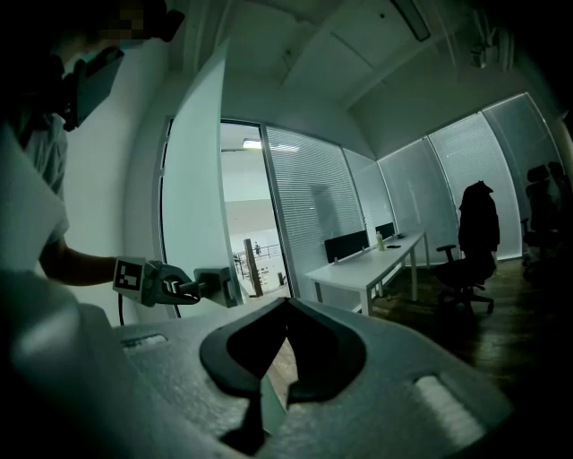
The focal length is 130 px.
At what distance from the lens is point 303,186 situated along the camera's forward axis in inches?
50.95

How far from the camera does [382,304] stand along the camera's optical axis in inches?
54.73

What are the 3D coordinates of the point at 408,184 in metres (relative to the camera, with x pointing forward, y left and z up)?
(1.862, -2.161, 0.802)

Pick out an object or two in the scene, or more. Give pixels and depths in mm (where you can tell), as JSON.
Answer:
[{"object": "door", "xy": [192, 179]}, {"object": "handle", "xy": [215, 285], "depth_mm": 241}]

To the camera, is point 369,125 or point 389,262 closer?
point 389,262

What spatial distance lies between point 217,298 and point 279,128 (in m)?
1.626

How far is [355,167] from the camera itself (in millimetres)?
1816

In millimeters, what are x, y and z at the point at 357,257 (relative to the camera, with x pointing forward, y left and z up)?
(1262, -709, -293)

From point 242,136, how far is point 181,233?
94.11 inches

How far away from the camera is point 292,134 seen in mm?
1363

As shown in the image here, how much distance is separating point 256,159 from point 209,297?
346.4 cm

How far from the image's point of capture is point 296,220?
3.909 ft

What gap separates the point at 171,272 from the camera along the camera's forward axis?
23.6cm

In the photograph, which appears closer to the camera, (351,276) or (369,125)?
(351,276)

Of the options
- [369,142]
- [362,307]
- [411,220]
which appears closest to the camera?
[362,307]

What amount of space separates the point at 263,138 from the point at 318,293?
59.91 inches

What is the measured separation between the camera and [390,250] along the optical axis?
115.1cm

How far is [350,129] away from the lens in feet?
6.565
